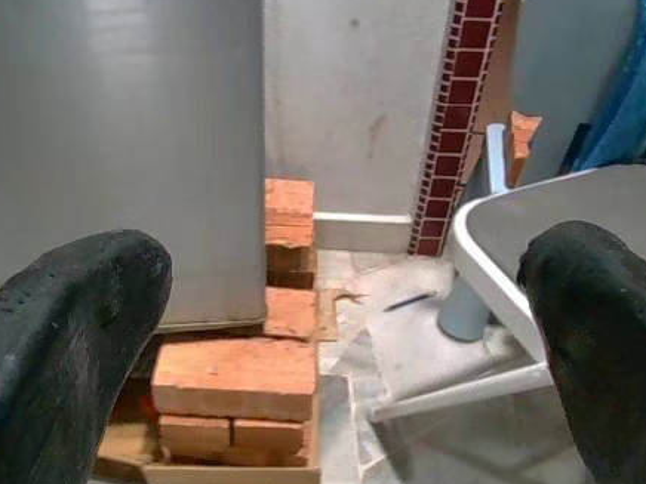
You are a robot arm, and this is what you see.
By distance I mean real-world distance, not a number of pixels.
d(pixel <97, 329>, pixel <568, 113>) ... 81.5 centimetres
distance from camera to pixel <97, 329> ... 7.6 centimetres
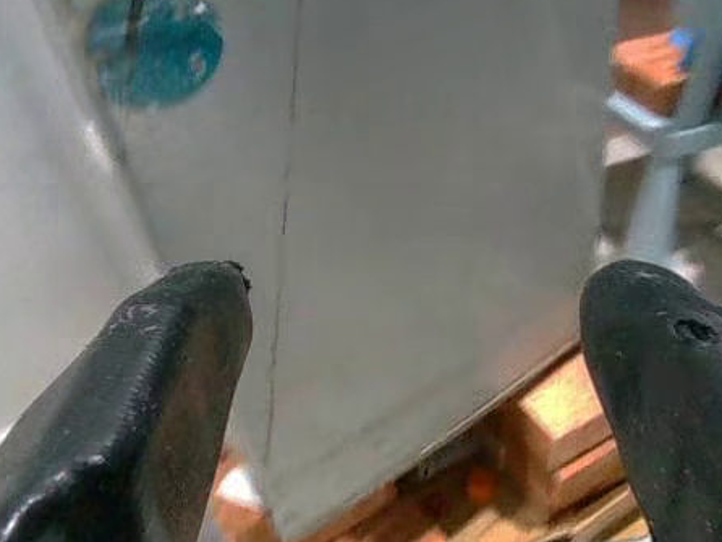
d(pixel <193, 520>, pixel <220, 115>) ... 33.5 centimetres
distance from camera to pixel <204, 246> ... 42.6 centimetres
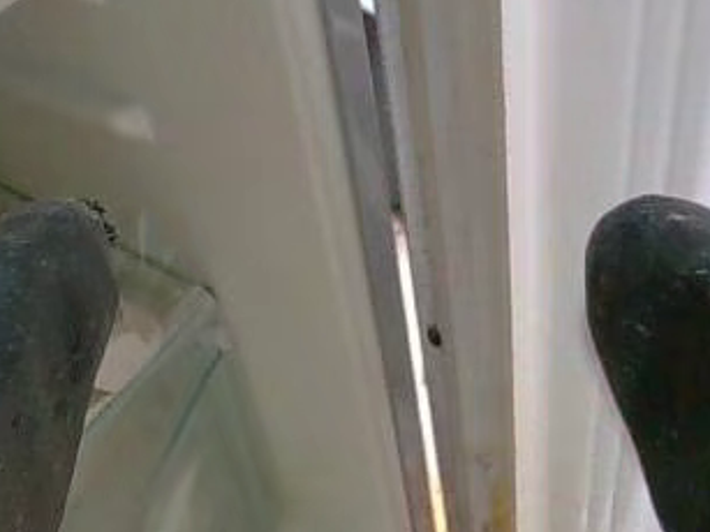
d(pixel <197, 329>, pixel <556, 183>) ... 18.8 centimetres
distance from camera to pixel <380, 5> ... 27.9 centimetres
